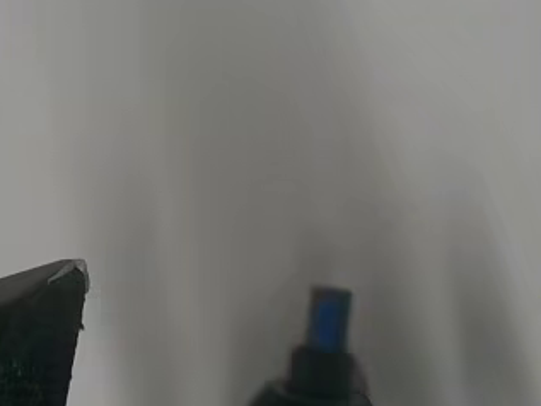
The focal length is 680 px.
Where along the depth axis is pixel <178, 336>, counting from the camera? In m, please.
0.186 m
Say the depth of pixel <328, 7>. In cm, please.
18.5 cm
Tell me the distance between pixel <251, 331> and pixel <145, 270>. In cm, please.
3.5 cm
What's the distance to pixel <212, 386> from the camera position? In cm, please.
18.2 cm
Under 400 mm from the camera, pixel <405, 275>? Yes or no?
Yes
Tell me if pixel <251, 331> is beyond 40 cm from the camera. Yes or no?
No
